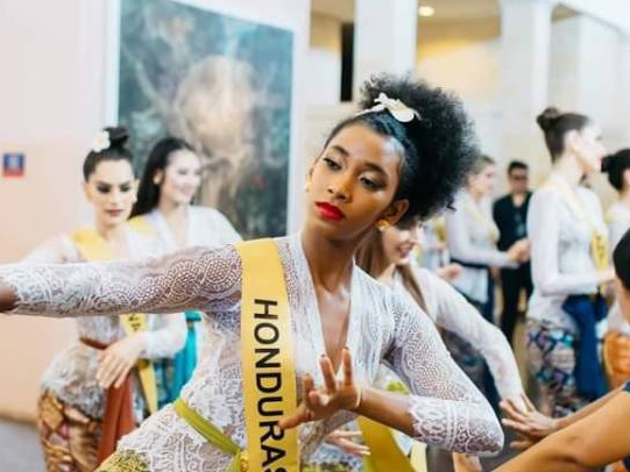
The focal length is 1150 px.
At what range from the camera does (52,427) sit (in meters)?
3.71

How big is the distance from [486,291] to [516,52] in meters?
4.85

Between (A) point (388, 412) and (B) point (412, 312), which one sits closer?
(A) point (388, 412)

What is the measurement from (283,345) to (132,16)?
17.7ft

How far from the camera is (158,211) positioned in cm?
419

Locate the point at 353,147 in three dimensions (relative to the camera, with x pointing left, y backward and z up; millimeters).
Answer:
(-68, -2048, 158)

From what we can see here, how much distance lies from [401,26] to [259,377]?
8.49m

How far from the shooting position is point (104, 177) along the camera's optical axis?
3889 mm

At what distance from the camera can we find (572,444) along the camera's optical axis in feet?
7.51

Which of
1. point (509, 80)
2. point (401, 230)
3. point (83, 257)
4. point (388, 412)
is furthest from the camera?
point (509, 80)

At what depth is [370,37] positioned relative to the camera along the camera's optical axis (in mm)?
10204

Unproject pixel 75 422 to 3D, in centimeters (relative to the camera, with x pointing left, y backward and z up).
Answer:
(78, -369, -61)

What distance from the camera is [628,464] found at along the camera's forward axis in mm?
2415

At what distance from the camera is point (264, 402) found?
192 centimetres

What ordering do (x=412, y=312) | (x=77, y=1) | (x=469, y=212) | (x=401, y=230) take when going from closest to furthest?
(x=412, y=312)
(x=401, y=230)
(x=77, y=1)
(x=469, y=212)

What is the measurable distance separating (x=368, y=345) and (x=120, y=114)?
5.07 m

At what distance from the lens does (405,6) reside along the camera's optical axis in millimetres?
10167

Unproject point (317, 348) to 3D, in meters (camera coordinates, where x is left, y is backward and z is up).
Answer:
(0.00, -2.03, -0.20)

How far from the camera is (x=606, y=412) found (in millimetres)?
2302

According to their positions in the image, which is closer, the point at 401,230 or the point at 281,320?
the point at 281,320

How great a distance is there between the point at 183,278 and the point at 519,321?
10659 mm

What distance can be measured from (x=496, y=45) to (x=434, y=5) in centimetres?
195

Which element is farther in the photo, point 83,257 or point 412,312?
point 83,257
